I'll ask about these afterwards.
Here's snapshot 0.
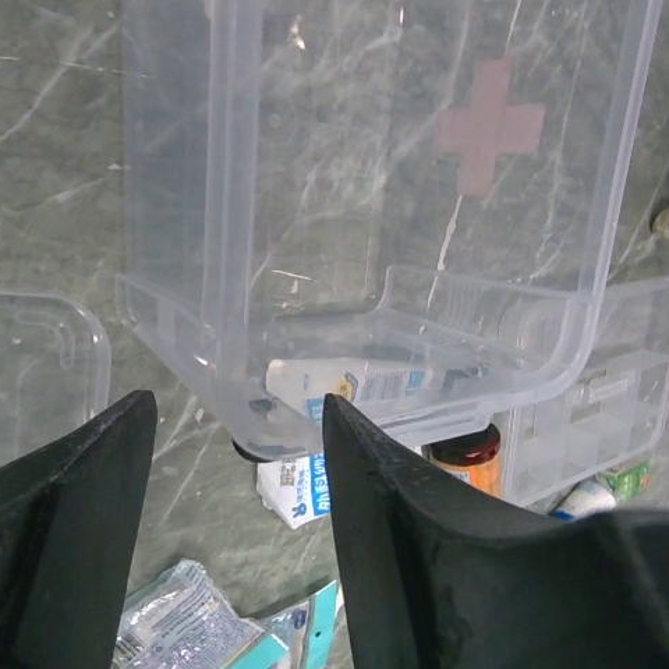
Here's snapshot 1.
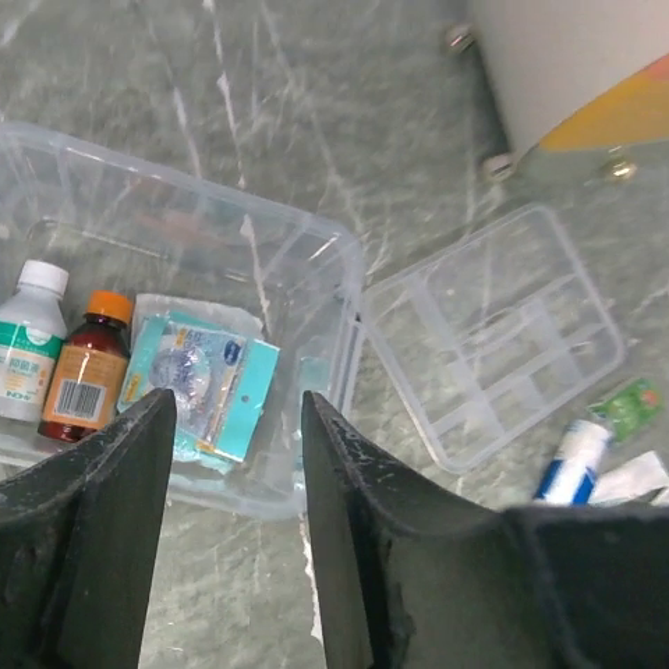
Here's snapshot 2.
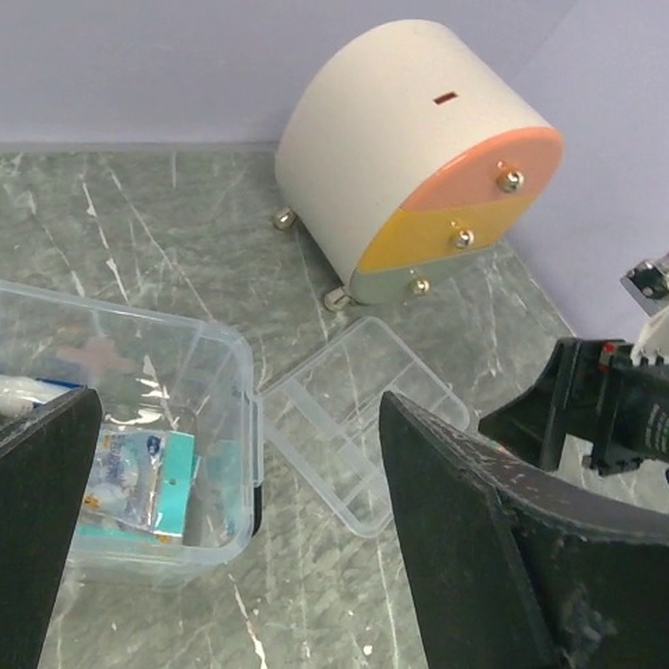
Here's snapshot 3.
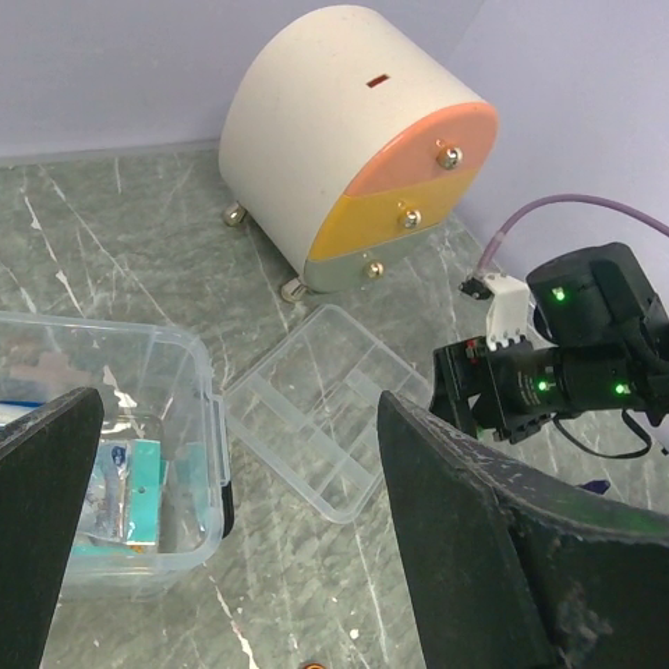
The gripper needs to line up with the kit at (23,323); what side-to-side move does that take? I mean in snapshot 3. It comes to 161 mm left.
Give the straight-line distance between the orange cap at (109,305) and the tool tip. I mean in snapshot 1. 234 mm.
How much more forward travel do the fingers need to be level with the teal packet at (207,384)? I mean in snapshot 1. Close to 126 mm.
